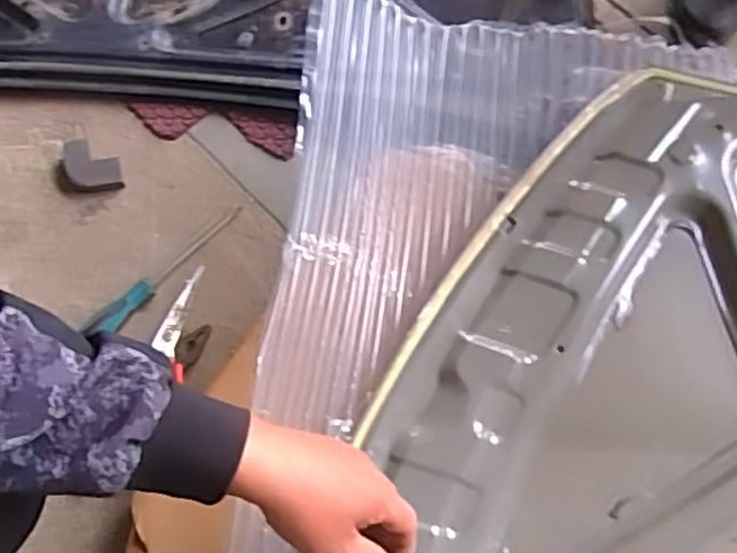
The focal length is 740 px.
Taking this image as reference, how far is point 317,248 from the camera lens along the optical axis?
710 millimetres

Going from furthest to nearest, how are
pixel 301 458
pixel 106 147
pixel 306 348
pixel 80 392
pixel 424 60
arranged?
pixel 106 147, pixel 424 60, pixel 306 348, pixel 301 458, pixel 80 392

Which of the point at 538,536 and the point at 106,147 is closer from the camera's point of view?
the point at 538,536

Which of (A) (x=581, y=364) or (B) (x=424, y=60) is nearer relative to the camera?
(A) (x=581, y=364)

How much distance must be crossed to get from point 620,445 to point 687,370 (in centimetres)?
10.2

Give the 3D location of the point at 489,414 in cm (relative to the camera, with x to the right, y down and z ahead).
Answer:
(11.2, 13.0, 72.2)

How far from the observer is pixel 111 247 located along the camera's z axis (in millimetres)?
919

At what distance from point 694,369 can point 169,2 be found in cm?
84.4

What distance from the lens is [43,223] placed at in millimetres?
926

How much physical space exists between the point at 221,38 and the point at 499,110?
1.367ft

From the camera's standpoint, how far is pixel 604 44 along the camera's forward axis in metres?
0.844

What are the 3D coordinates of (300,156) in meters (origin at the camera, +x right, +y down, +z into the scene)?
(-0.071, -0.122, 0.739)

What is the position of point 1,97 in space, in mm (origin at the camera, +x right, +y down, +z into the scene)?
(-517, -253, 989)

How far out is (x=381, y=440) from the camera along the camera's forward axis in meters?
0.706

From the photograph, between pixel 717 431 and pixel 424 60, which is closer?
pixel 717 431

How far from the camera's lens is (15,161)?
37.79 inches

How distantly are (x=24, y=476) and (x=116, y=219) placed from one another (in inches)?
21.63

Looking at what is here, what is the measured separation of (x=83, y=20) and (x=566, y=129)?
0.702 metres

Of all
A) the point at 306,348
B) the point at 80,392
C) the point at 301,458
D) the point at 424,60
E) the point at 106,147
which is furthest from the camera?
the point at 106,147

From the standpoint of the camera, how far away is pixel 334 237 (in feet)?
2.343

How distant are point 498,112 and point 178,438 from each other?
60.2cm

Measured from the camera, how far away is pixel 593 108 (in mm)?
797

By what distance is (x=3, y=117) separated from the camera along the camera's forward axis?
98.8cm
